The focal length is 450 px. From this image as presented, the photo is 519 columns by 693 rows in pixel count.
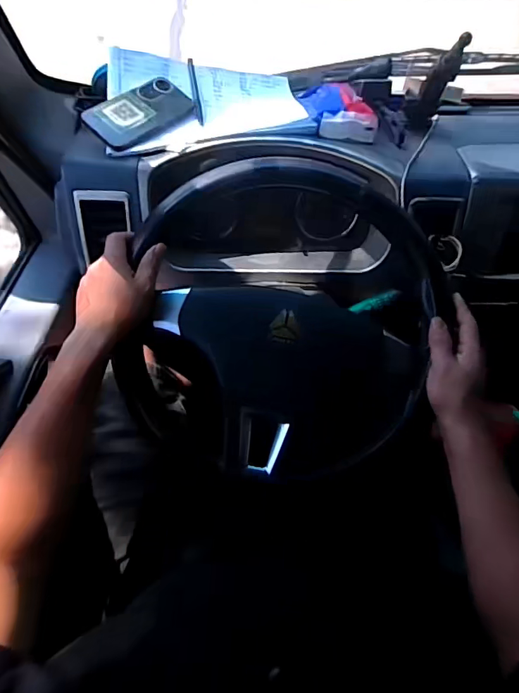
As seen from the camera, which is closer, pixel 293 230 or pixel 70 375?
pixel 70 375

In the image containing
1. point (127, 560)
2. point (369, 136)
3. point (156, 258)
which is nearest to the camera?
point (156, 258)

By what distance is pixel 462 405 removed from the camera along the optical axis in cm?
49.4

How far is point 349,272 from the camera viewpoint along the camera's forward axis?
691 mm

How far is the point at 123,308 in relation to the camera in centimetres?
48.9

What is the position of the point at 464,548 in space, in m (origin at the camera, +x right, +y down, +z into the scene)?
(0.224, 0.221, 0.491)

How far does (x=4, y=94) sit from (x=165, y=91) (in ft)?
0.725

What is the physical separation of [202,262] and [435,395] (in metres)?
0.404

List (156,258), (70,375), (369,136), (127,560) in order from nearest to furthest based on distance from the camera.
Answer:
(70,375)
(156,258)
(127,560)
(369,136)

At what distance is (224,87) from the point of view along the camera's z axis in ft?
2.386

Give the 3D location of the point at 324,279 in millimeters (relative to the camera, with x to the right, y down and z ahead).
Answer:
(100, -103, 692)

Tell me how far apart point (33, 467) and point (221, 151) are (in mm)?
468

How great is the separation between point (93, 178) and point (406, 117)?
0.479 m

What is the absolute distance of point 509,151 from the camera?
2.398 ft

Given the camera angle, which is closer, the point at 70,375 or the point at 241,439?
the point at 70,375

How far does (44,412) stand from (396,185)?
522 millimetres

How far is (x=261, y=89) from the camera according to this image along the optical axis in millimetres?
749

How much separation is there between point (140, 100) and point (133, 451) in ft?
1.657

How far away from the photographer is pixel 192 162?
2.059 ft

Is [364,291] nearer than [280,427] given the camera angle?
No

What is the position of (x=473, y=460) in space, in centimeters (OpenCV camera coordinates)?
(22.9, 12.2, 48.2)

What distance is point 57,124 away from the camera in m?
0.698

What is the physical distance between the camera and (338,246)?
738 millimetres
